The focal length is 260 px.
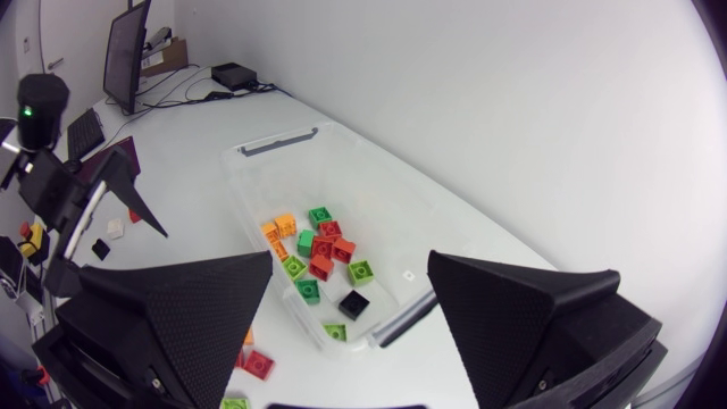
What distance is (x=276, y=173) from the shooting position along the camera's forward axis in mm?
375

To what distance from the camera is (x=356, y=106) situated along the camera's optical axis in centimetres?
70.5

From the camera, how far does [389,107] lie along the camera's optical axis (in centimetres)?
63.3

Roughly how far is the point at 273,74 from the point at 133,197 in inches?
34.97

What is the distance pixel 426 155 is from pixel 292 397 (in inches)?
22.56

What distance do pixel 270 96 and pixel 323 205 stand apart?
1.949ft

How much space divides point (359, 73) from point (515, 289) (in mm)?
685

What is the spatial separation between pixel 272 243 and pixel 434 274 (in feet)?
1.109

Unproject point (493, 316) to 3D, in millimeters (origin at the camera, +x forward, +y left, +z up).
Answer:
(58, -39, -35)

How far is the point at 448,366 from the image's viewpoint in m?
0.293

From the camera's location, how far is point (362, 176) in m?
0.361

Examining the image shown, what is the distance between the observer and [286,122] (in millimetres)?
724

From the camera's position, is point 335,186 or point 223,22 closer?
point 335,186

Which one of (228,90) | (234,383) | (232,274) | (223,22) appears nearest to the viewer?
(232,274)

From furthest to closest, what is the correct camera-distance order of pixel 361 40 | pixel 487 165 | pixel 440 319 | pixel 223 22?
1. pixel 223 22
2. pixel 361 40
3. pixel 487 165
4. pixel 440 319

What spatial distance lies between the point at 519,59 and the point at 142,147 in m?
0.950

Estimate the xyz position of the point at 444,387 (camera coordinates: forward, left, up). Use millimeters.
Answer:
(267, -127, -274)

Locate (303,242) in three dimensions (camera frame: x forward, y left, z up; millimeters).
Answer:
(387, 76, -78)

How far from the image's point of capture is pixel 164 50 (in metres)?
1.413

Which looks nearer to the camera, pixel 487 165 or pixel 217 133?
pixel 487 165

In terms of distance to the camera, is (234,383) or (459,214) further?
(459,214)

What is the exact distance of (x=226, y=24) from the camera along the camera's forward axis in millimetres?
1003

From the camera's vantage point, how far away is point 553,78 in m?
0.336
